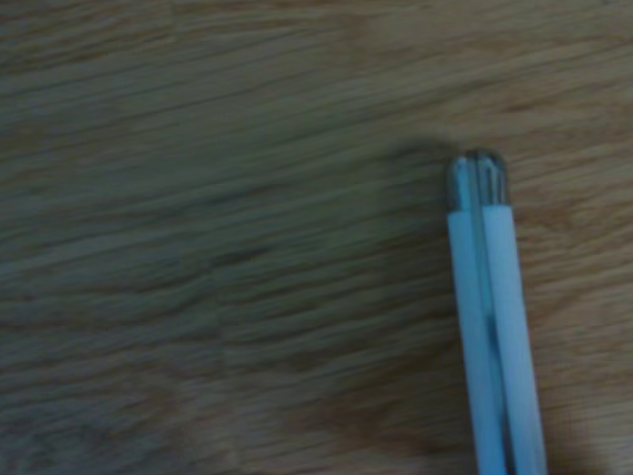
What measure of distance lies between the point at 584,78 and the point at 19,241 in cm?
13.5

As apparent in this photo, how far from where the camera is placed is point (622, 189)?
15.0cm

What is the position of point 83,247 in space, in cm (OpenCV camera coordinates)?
(-5.3, 0.2, 15.4)

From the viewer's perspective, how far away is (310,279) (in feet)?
0.495

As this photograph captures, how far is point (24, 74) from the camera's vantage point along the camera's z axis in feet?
0.523

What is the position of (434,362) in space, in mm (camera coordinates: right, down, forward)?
(26, 28, 147)

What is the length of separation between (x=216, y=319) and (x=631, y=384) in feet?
0.303

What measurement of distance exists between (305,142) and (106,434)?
79 mm

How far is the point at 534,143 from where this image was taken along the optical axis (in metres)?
0.153

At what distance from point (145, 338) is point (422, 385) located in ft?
0.206

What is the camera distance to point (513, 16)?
0.157 m

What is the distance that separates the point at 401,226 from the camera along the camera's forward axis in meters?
0.152

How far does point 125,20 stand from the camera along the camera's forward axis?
16.0 centimetres

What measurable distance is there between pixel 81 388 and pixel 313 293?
2.18 inches

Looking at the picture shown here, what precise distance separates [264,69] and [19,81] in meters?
0.058

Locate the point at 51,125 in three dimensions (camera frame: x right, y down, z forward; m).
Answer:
(-0.062, -0.026, 0.158)

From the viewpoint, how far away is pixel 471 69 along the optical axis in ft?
0.510

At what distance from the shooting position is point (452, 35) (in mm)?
157
